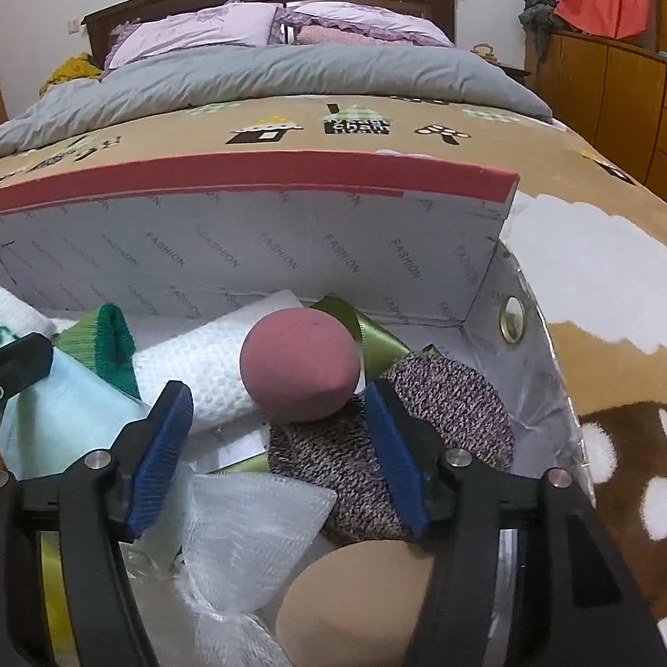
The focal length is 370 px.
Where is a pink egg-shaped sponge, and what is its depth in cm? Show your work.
Location: (298, 356)
Edge pixels: (244, 383), (355, 346)
Apparent span = sqrt((355 - 244)**2 + (383 - 346)**2) = 117 px
True span ~ 3.7 cm
Distance from the camera = focal length * true span / apparent span = 370 * 3.7 / 117 = 11.7 cm
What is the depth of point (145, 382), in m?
0.14
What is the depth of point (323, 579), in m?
0.06
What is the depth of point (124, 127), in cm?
70.5
